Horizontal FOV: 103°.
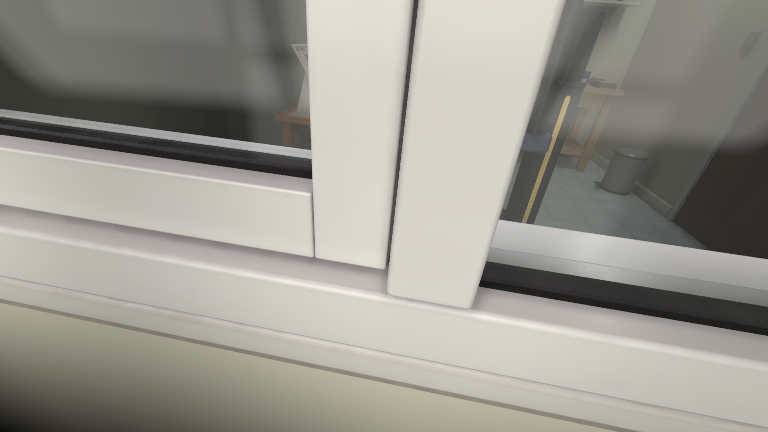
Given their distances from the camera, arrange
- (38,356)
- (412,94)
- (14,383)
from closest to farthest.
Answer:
(412,94)
(38,356)
(14,383)

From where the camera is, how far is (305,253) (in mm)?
200

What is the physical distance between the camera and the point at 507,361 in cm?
18.8

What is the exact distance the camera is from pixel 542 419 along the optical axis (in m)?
0.209

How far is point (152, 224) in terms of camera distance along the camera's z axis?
20.9 centimetres

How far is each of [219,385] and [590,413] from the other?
27.5cm

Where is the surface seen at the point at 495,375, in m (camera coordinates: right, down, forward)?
(0.072, 0.102, 0.199)

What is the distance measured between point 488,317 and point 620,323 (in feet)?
0.250

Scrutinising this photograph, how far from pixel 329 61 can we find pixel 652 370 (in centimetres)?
23.7

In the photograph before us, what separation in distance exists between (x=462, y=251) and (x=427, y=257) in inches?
0.71

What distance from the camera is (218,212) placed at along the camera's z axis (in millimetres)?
195

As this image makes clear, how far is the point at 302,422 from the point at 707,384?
278mm

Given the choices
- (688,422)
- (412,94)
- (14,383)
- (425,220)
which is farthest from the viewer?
(14,383)

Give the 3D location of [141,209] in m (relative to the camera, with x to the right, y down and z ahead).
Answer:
(-0.160, -0.004, 0.205)

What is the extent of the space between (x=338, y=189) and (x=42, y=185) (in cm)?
20.8

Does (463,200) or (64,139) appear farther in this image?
(64,139)

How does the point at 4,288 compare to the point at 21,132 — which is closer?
the point at 21,132

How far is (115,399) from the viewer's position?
30.2 cm

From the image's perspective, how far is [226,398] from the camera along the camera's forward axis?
0.266 metres

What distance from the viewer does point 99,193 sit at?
20.4cm

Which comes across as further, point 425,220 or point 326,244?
point 326,244

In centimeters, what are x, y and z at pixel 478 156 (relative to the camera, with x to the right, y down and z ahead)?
(4.0, -2.5, 13.2)

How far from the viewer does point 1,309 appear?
0.841 ft
